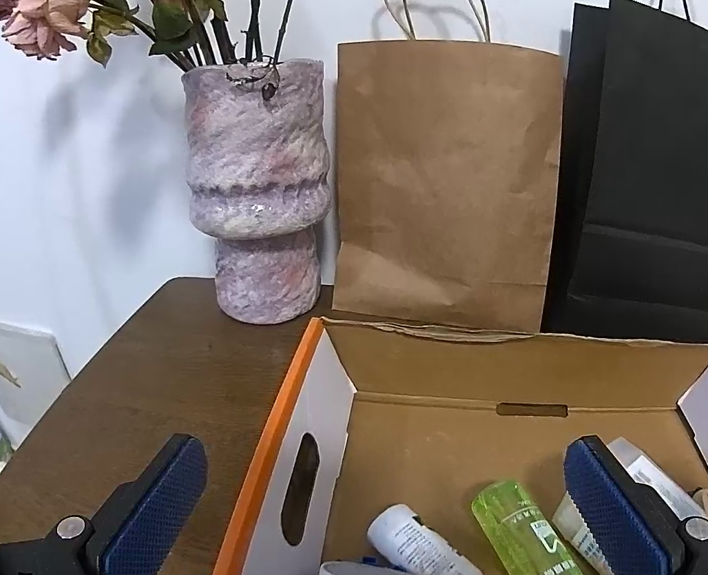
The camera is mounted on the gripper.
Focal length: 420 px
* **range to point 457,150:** 14in
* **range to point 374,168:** 15in
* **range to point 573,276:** 13in
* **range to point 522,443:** 10in
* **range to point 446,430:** 11in
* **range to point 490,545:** 8in
